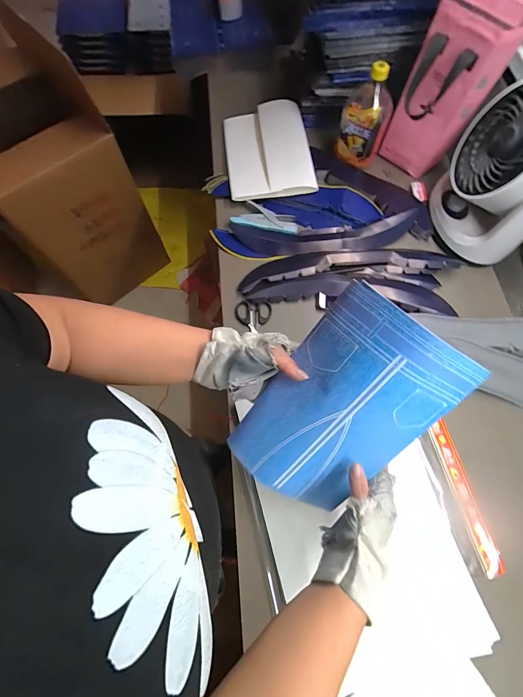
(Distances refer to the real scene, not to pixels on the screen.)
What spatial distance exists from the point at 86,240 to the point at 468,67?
1.230 m

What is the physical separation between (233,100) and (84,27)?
5.035ft

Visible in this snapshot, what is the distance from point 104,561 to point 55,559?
25mm

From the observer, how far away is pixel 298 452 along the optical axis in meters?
0.401

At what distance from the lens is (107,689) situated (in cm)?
14.5

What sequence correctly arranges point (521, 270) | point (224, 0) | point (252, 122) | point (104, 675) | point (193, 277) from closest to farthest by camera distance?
1. point (104, 675)
2. point (521, 270)
3. point (252, 122)
4. point (224, 0)
5. point (193, 277)

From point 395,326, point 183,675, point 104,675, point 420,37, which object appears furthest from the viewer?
point 420,37

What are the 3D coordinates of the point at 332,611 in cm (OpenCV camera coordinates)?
(7.3, 27.2, 32.5)

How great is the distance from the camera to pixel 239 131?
2.909ft

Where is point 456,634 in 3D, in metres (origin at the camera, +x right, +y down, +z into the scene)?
(0.285, 0.417, 0.459)

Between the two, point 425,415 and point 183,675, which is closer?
point 183,675

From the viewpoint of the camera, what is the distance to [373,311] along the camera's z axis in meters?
0.334

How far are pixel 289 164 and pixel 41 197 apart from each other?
799 mm

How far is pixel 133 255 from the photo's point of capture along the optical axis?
4.388 ft

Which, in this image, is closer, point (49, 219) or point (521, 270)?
point (521, 270)

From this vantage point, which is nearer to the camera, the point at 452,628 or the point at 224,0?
the point at 452,628

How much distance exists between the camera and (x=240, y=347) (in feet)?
1.259

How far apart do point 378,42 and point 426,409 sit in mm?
775

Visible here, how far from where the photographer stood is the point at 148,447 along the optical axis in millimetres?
211

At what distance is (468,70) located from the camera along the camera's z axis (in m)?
0.581

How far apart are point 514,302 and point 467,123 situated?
0.418 meters

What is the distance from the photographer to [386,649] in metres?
0.457

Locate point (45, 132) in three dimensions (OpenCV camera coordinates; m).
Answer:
(-0.691, -0.691, 1.009)
